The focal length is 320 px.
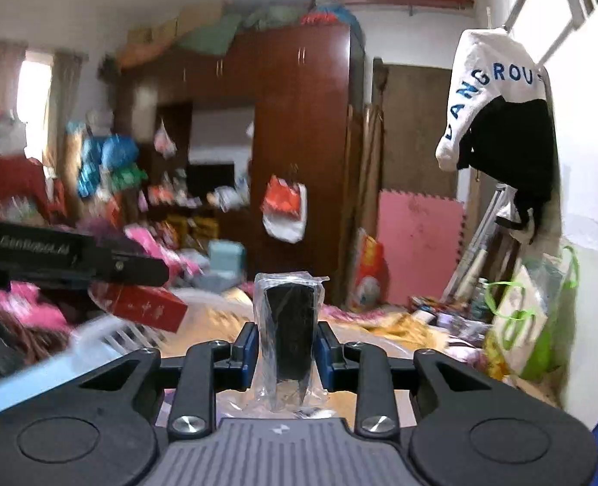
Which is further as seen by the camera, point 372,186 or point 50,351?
point 372,186

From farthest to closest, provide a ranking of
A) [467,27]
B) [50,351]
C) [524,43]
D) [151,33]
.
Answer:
[151,33] > [467,27] > [524,43] > [50,351]

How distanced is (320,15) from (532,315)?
2.538m

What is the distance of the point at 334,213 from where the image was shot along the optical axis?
236.0cm

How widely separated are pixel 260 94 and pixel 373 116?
3.140 ft

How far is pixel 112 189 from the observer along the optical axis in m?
2.725

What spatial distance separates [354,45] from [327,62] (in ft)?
1.024

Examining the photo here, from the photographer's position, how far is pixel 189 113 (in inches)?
126.36

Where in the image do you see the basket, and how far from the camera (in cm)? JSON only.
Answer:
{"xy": [117, 332], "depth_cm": 27.2}

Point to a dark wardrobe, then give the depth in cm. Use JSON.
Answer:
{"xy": [299, 146], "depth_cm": 237.8}

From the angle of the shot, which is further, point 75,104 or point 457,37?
point 75,104

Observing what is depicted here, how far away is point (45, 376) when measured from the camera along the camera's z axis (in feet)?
1.007

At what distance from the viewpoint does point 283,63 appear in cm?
230.9

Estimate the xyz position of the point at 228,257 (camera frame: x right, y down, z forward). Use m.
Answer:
(-0.564, 0.112, 2.563)

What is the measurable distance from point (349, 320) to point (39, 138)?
11.932ft

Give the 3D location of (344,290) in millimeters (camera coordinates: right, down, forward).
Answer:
(366, 375, 2543)

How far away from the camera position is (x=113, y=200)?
105.51 inches

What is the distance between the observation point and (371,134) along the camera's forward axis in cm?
254.6

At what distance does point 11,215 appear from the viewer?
1.960 meters
